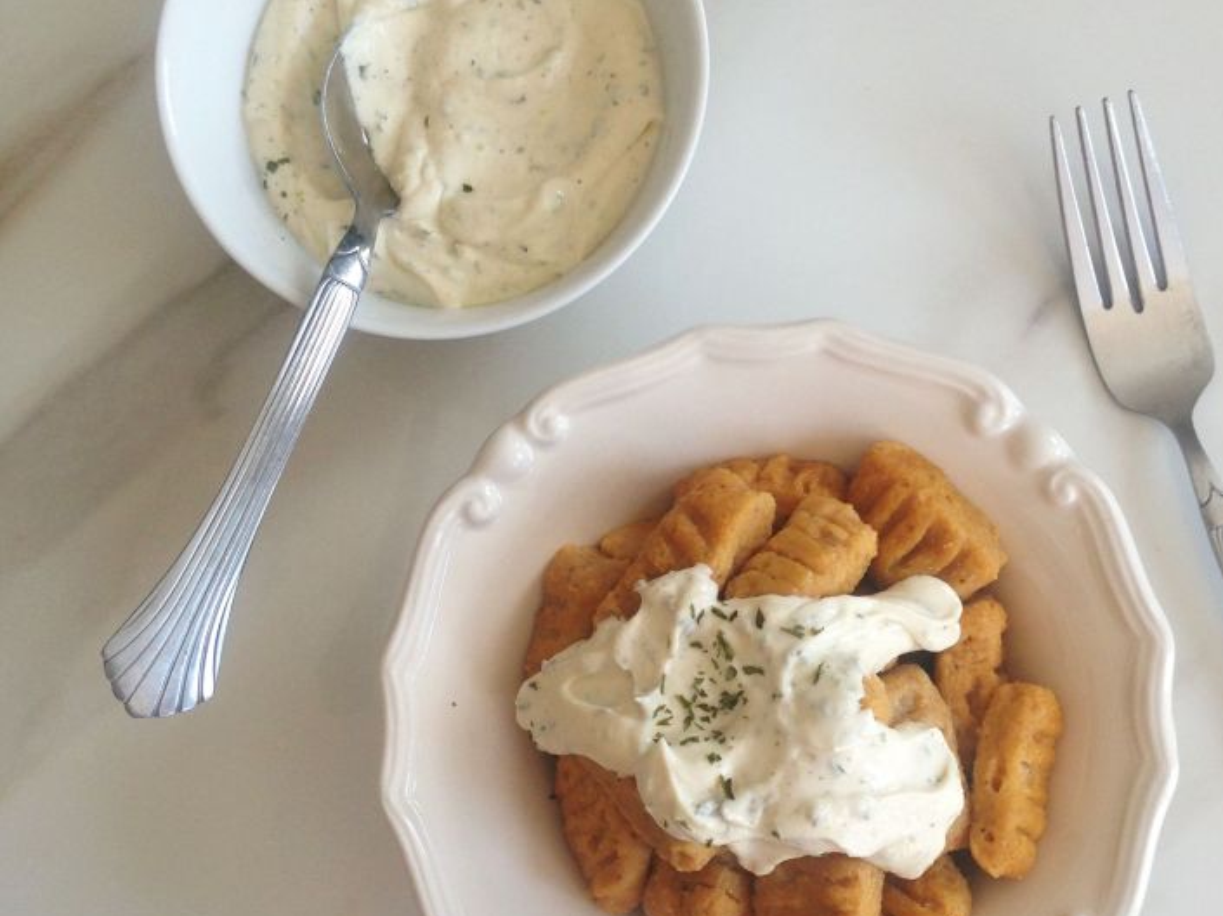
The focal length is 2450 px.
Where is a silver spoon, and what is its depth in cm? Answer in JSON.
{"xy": [231, 523], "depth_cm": 49.0}
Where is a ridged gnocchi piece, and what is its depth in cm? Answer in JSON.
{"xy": [1012, 778], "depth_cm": 47.3}
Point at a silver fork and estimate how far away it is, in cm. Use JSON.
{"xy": [1164, 389], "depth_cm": 53.5}
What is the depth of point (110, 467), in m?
0.526
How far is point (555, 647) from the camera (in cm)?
48.1
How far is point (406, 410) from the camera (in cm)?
52.7
